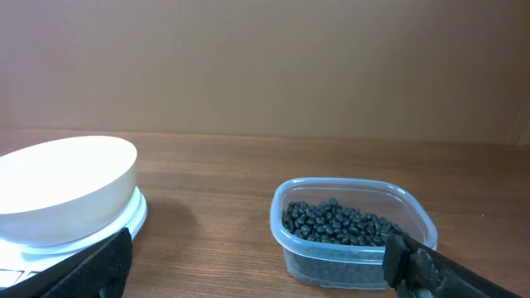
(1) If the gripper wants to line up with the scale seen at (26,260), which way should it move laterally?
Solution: left
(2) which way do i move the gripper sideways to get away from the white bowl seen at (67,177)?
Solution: right
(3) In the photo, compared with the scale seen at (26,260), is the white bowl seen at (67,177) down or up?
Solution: up
